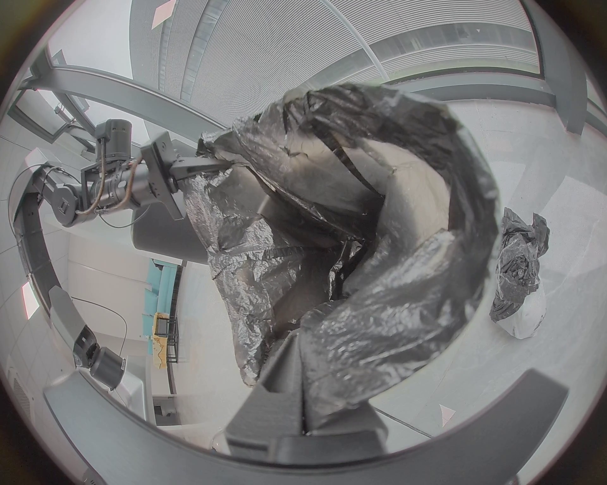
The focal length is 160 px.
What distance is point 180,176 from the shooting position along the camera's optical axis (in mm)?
153

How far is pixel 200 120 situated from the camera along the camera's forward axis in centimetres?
72.8

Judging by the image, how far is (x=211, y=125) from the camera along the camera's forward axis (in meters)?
0.784

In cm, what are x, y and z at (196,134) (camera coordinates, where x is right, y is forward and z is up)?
(-63.2, 74.2, 64.1)

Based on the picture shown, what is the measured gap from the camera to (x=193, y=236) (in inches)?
13.39

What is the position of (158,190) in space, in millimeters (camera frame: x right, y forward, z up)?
(-168, 145, 61)

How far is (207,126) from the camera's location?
76.8 centimetres

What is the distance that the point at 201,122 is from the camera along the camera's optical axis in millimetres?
735

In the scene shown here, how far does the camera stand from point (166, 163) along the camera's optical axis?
13.7 cm

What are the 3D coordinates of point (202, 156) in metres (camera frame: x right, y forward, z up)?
(-0.125, 0.168, 0.108)

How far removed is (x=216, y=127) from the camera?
2.648 feet

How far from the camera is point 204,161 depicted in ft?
0.520
